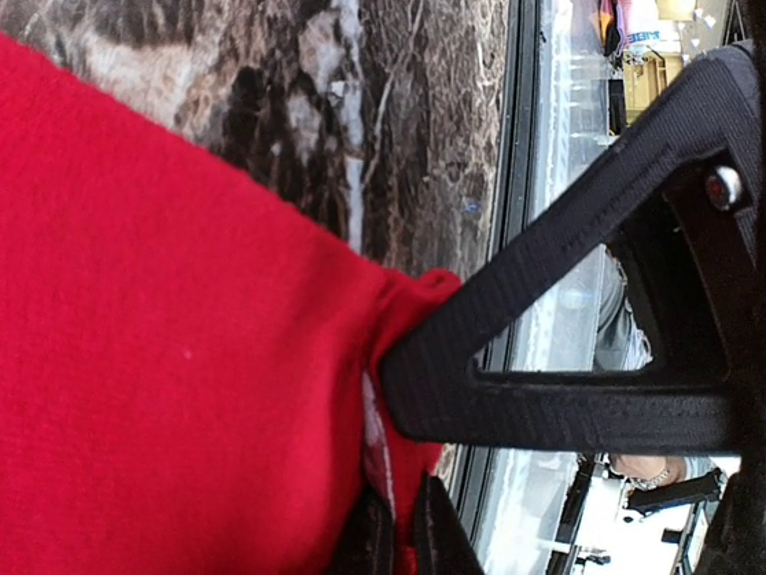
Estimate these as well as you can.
Compute the depth of the red fabric at column 173, row 338 in camera coordinates. A rough figure will do.
About 45 mm.
In the wrist camera, up or down from the end effector centerline, how far is the red fabric at column 173, row 338? A rough figure will do.
57 mm up.
Is the red fabric at column 173, row 338 positioned to the left or right of the gripper in this frame?
Left.
